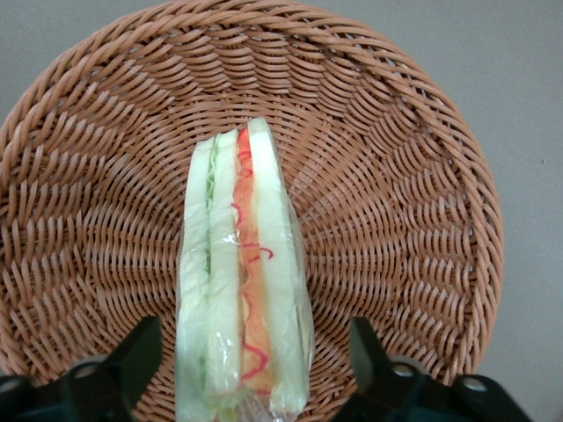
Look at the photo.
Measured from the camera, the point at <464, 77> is 226 mm away.
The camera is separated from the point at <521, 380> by 260 mm.
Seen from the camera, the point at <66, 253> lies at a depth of 219 mm.
